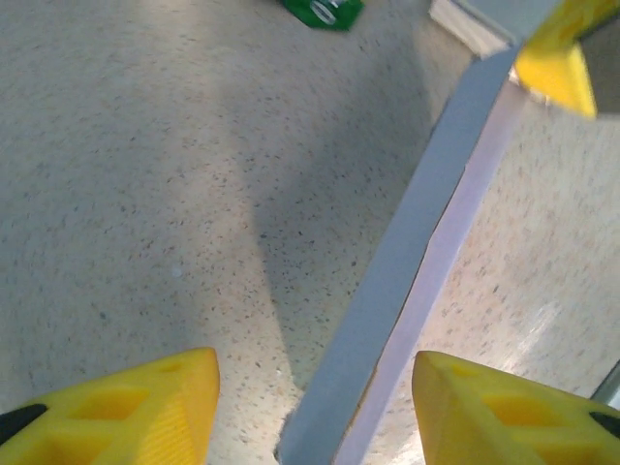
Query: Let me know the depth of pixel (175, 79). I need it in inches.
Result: 13.2 in or so.
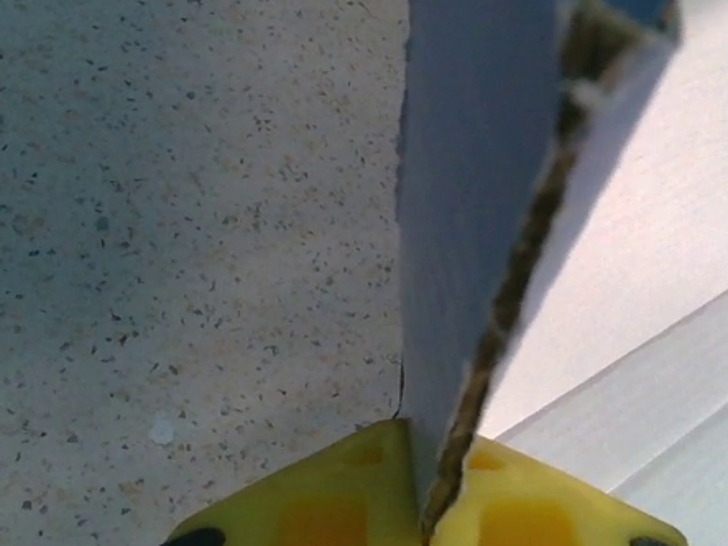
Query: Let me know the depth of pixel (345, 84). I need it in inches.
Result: 11.4 in or so.
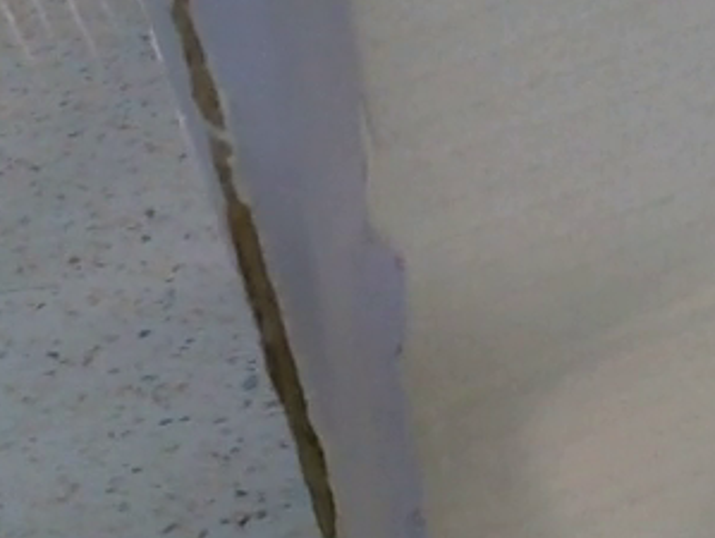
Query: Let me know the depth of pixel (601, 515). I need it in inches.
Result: 4.5 in or so.
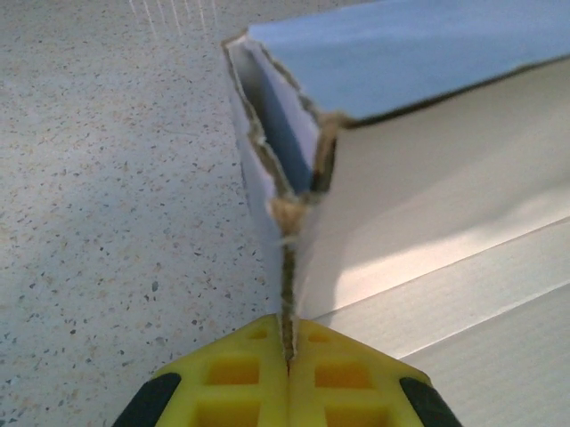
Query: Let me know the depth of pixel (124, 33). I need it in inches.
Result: 13.3 in or so.
